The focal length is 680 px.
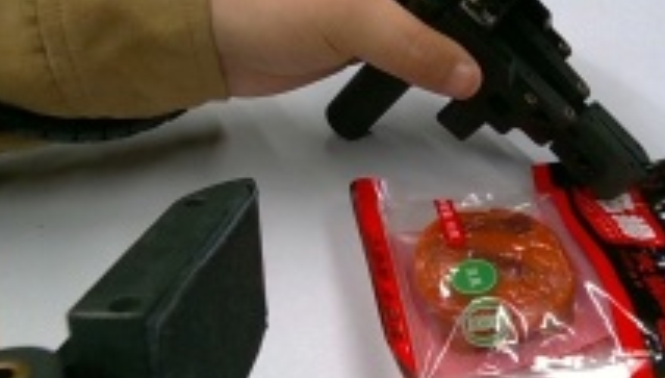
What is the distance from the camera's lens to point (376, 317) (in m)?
0.269

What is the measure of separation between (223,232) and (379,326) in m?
0.190

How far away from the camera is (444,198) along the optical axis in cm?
30.5

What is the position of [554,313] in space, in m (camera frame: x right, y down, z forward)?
(0.082, 0.046, 0.242)

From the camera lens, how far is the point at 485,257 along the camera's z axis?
260 millimetres

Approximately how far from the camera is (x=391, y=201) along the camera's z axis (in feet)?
0.993

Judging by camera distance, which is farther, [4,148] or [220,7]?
[4,148]

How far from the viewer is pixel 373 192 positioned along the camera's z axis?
29.4 cm

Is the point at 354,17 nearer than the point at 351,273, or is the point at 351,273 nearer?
the point at 354,17

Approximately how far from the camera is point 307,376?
25.4 cm

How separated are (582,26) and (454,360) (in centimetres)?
25.6

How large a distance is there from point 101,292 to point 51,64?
24.6 centimetres

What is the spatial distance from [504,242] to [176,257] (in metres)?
0.206

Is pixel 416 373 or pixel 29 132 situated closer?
pixel 416 373

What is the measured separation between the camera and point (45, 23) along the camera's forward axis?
288 millimetres

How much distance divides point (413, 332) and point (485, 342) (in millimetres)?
27

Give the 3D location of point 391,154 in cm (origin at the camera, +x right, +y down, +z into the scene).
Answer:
(3.1, -1.7, 33.9)

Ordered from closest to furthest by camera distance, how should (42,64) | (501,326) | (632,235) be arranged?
1. (501,326)
2. (632,235)
3. (42,64)

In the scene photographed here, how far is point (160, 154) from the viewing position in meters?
0.367

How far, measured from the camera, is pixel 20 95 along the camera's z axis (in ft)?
0.991

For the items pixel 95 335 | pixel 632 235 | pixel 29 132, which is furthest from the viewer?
pixel 29 132

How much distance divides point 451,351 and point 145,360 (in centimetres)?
19.0

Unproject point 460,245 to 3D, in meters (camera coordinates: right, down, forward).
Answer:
(0.051, 0.022, 0.266)
